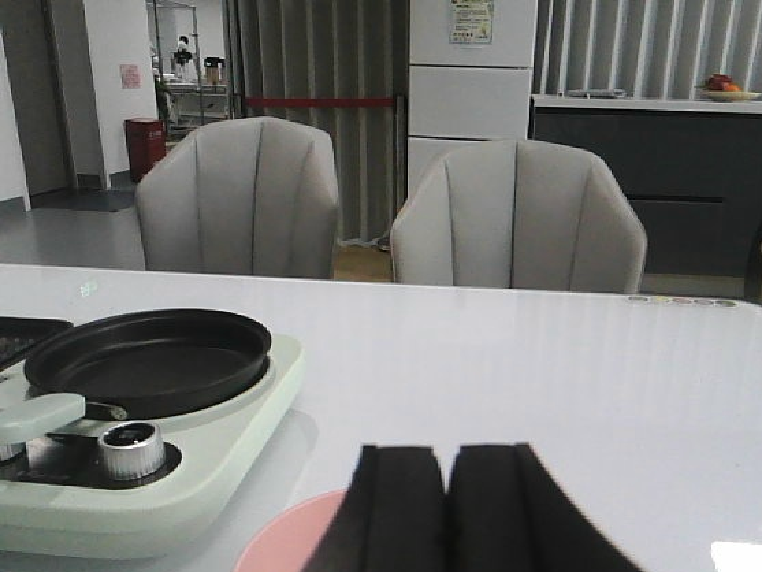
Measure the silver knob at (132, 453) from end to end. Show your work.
Physical span ≈ 3.4 cm
Edges: (124, 424), (140, 479)
Apparent span = sqrt((140 - 124)^2 + (479 - 424)^2) = 57 px
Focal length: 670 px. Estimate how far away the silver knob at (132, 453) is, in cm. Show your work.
Depth = focal length * physical span / apparent span = 670 * 3.4 / 57 = 40.0 cm
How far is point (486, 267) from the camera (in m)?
1.356
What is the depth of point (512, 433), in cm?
55.0
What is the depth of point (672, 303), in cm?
87.9
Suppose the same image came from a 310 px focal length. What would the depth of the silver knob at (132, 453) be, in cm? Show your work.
Depth = focal length * physical span / apparent span = 310 * 3.4 / 57 = 18.5 cm
